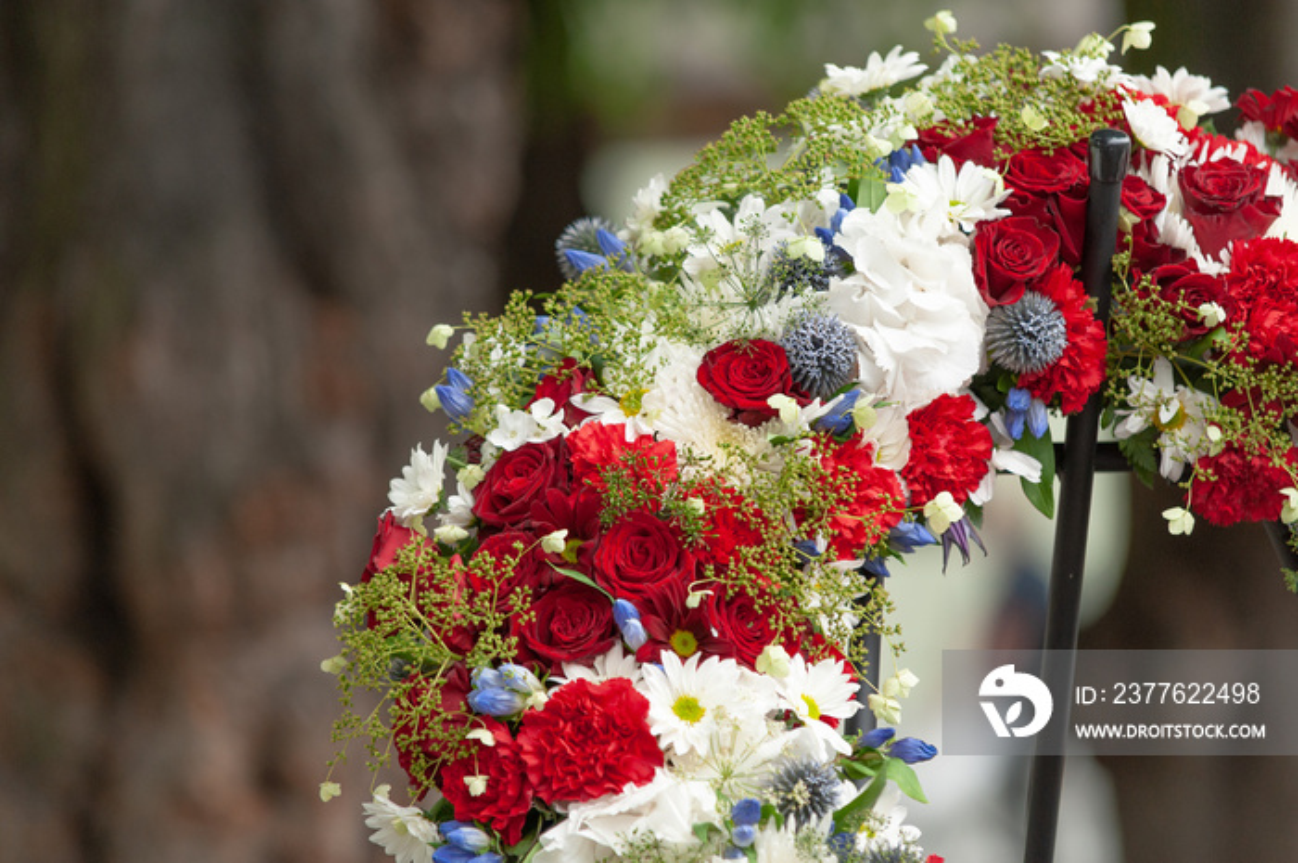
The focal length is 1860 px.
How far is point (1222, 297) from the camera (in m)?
0.825
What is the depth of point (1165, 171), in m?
0.863
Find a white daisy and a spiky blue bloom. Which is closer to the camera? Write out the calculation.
White daisy: at (872, 73), depth ≈ 90.7 cm
Spiky blue bloom: at (820, 355), depth ≈ 79.6 cm
Comparison: 79.6 < 90.7
Closer to the camera: spiky blue bloom
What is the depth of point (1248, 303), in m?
0.821
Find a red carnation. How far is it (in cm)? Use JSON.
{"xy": [1078, 351], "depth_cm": 82.2}
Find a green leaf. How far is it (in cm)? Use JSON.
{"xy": [1046, 472], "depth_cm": 84.0}
